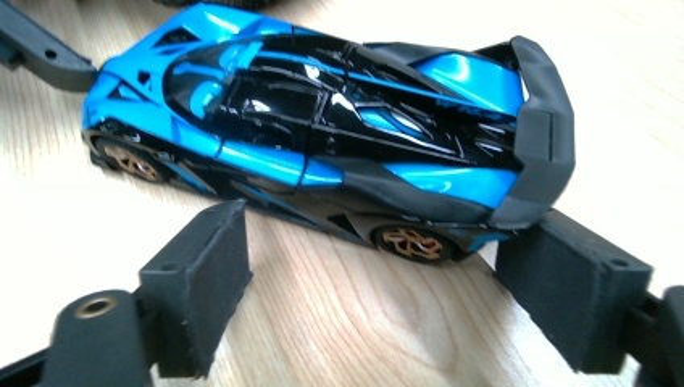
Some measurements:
Depth estimate for point (125, 213), please. Don't use digits.
Eleven centimetres

what is distance of point (318, 200) to the camera
Don't use digits.
Eight centimetres

How far does the camera sit from point (21, 208)? Don't use digits.
Eleven centimetres

what depth is point (63, 76) at
Don't use digits.
Eleven centimetres

Point (400, 157) vs point (268, 258): is the first one farther from the camera? Write 1 for yes and 0 for no.
0

Point (210, 52) is how far from the camera? Don't use digits.
Ten centimetres

